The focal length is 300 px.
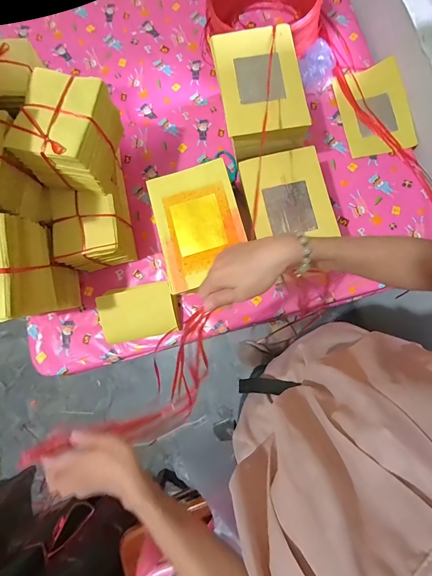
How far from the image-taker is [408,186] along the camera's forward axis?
635mm

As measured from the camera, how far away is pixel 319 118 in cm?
67.7

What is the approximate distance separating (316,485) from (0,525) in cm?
159.9

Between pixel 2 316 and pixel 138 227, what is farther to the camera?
pixel 138 227

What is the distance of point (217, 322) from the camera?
0.675m

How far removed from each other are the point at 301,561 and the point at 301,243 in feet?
0.801

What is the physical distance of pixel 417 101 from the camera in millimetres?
605

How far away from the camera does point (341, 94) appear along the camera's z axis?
673mm

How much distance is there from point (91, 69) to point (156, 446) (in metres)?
1.393

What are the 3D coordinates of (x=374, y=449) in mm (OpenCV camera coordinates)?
(114, 113, 216)

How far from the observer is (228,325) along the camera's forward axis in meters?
0.669

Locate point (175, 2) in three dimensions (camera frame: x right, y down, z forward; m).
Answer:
(-0.112, -0.802, 0.751)

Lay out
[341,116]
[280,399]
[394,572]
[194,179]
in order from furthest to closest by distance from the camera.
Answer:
[341,116] > [194,179] > [280,399] > [394,572]

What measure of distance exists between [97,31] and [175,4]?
22.7 centimetres

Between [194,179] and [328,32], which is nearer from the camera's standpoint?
[194,179]

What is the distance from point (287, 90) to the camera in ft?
1.721

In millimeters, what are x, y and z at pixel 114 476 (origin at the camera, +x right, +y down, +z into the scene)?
(-131, 247, 443)

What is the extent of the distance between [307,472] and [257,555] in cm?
7.8

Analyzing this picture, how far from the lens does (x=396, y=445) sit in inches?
7.79

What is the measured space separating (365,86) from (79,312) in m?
0.875

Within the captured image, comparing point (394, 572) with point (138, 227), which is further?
point (138, 227)

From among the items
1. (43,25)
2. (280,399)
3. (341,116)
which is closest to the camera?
(280,399)

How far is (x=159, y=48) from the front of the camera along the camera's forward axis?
74.7 centimetres
